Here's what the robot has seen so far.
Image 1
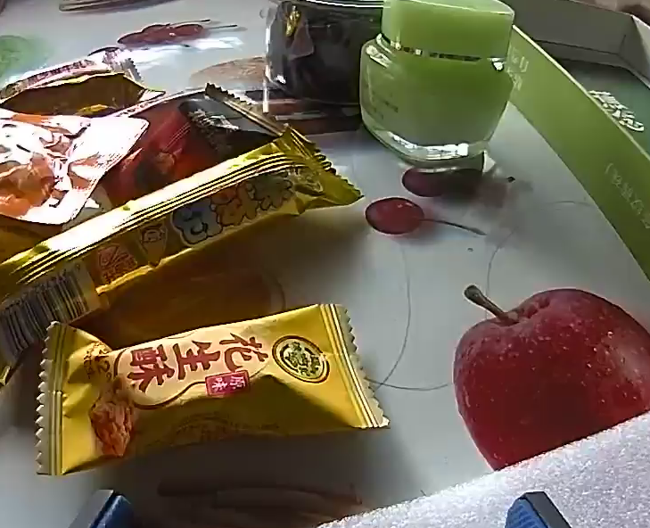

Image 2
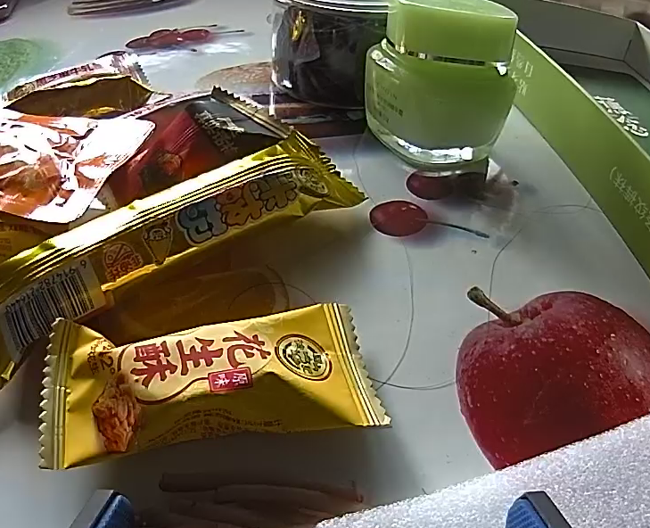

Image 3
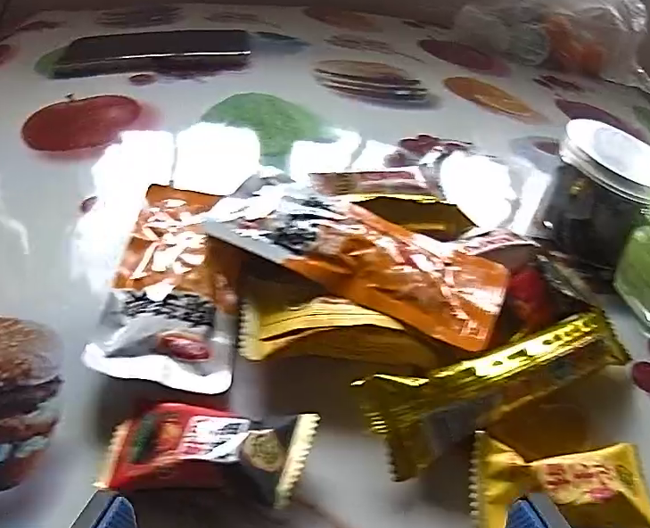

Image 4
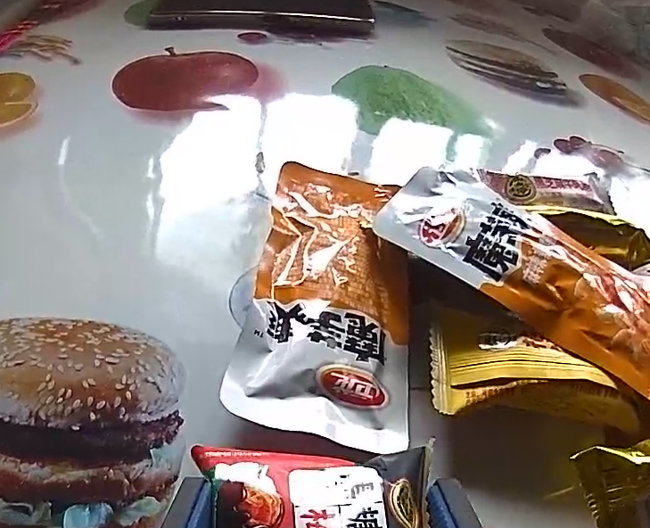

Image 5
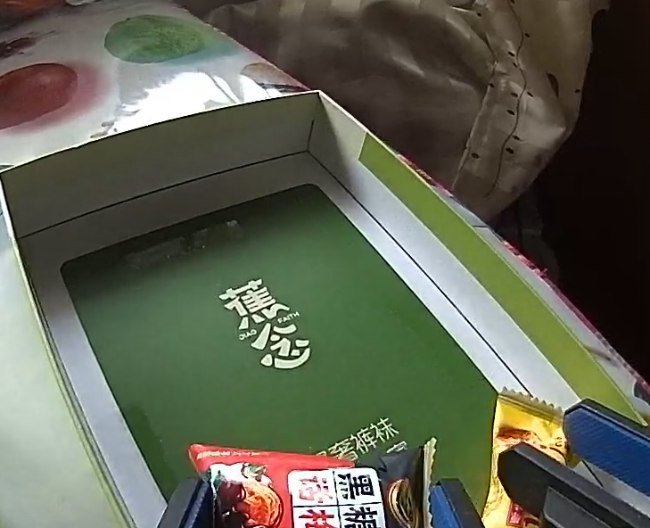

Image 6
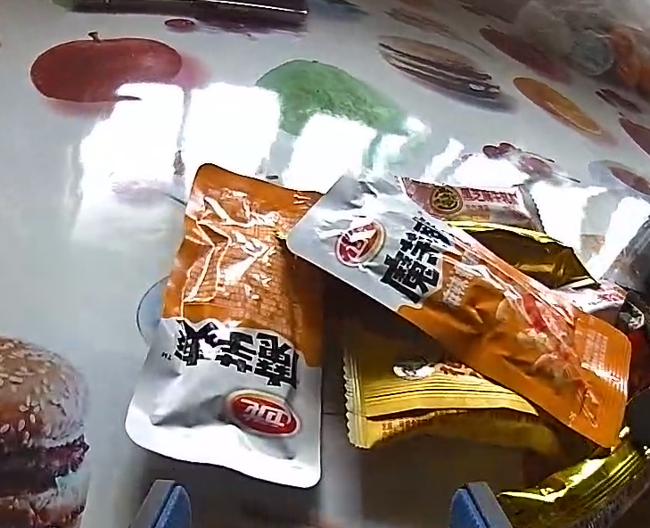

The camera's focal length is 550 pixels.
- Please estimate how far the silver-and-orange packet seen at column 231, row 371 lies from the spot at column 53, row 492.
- Around 6.0 cm, point to point.
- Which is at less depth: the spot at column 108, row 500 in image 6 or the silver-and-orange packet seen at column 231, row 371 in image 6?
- I'd say the spot at column 108, row 500 in image 6.
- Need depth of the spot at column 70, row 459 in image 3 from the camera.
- Around 16.5 cm.
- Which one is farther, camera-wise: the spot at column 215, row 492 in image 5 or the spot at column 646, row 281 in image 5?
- The spot at column 646, row 281 in image 5 is further.
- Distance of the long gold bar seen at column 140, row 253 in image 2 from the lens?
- Estimated at 14.5 cm.
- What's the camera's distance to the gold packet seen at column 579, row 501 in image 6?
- 13.4 cm.
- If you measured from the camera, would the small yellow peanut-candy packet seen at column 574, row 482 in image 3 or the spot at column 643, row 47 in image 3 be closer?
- The small yellow peanut-candy packet seen at column 574, row 482 in image 3 is nearer.
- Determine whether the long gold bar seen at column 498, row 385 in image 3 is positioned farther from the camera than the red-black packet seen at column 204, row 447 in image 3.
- Yes
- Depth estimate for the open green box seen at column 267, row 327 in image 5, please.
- I'd estimate 19.3 cm.
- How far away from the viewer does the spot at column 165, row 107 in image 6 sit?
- Roughly 25.1 cm.
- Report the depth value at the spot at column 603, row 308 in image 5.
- It's 86.9 cm away.
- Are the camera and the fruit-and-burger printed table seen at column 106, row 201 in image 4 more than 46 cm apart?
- No
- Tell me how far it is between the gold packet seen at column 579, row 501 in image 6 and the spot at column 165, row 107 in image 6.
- About 23.7 cm.
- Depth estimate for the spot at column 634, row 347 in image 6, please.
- It's about 18.1 cm away.
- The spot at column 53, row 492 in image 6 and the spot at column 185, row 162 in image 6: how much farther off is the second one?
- It's 10.4 cm deeper.
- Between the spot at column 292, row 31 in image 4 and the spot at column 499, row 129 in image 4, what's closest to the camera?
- It looks like the spot at column 499, row 129 in image 4 is nearer.
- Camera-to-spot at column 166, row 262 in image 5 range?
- Estimated at 20.6 cm.
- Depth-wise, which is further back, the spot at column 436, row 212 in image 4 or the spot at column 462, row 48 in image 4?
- It's the spot at column 462, row 48 in image 4.
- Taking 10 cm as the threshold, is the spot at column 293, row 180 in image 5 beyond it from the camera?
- Yes
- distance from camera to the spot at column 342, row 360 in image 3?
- Roughly 21.2 cm from the viewpoint.
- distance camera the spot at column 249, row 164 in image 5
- I'd say 25.4 cm.
